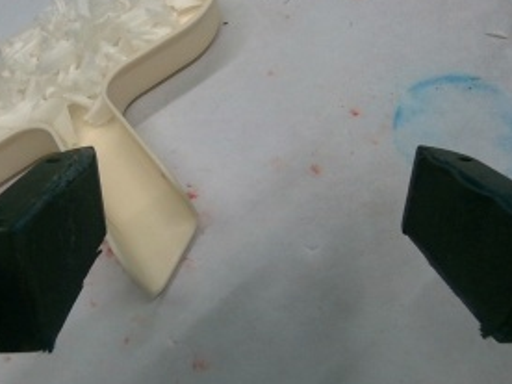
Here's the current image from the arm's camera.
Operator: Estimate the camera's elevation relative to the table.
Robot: approx. 12 centimeters
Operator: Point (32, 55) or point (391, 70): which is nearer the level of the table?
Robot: point (391, 70)
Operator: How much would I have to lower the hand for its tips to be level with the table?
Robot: approx. 3 centimeters
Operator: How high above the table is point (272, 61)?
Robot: approx. 0 centimeters
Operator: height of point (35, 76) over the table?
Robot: approx. 2 centimeters
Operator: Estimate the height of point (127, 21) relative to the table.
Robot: approx. 2 centimeters
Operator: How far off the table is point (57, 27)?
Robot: approx. 3 centimeters
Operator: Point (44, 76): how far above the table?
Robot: approx. 2 centimeters
